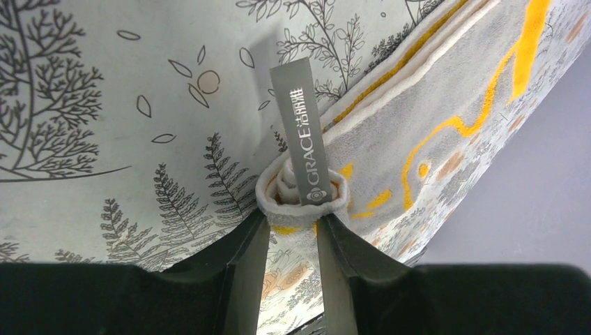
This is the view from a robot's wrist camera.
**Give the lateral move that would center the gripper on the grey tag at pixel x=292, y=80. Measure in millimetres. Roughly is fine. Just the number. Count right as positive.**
+1

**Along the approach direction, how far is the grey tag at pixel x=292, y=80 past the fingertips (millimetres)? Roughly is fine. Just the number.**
8

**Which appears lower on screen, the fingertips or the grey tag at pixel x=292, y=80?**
the fingertips

